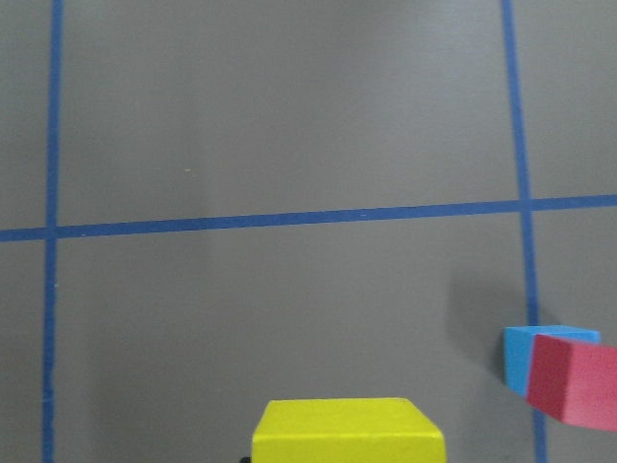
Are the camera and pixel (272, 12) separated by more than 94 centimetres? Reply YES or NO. NO
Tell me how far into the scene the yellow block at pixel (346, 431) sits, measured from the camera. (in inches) about 5.2 inches
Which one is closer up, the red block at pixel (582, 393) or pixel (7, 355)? the red block at pixel (582, 393)
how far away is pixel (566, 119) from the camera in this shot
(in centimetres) about 39.0 centimetres
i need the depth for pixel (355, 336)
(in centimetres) about 37.7 centimetres
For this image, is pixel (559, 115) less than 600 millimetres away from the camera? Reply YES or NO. YES
